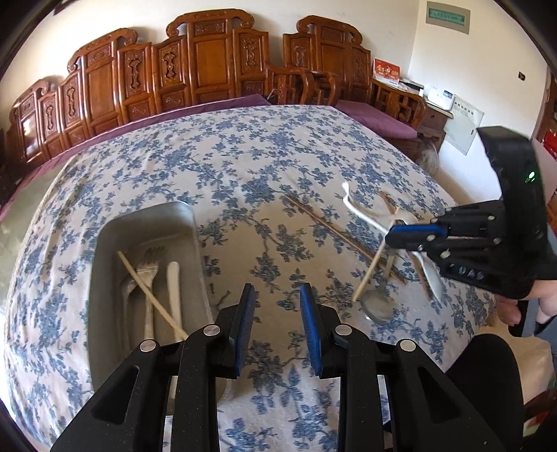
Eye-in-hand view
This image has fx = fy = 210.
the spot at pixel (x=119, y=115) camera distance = 85.4 cm.
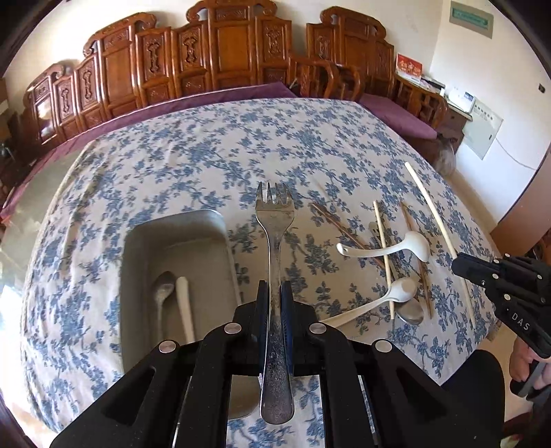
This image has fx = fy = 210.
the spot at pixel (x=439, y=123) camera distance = 89.3 cm.
